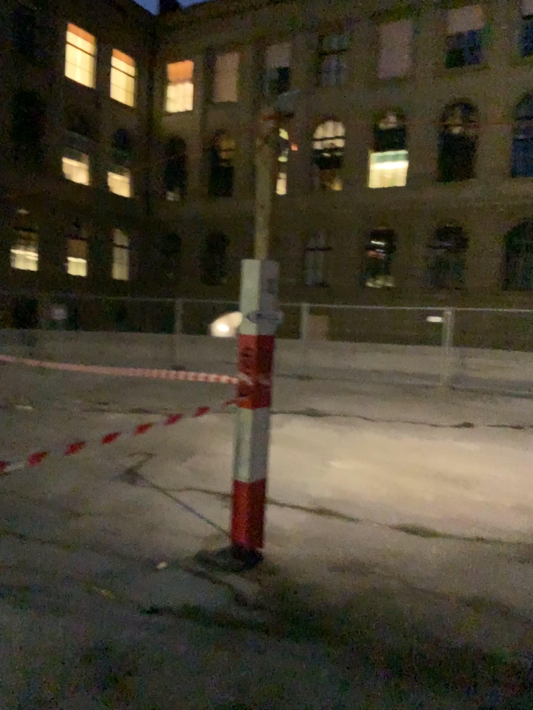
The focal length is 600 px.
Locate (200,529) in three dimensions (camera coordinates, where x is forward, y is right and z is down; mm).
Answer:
(4508, -496, 1384)

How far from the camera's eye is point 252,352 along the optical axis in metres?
4.00

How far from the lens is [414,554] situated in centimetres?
417

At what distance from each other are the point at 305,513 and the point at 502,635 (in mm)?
1913

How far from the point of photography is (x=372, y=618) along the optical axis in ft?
10.6

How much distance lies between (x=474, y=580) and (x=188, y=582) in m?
1.82

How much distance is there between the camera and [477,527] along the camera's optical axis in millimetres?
4582

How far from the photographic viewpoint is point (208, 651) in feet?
9.39

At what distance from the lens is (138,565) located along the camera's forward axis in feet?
12.4

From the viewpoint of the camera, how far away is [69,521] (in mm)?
4559

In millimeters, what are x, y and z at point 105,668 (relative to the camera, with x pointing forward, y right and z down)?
(2688, -722, 1452)

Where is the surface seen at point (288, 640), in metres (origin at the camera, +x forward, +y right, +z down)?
(2.99, 0.12, 1.48)

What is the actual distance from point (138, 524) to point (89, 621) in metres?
1.46

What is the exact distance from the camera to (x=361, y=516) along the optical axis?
4797 mm

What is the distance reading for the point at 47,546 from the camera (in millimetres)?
4082
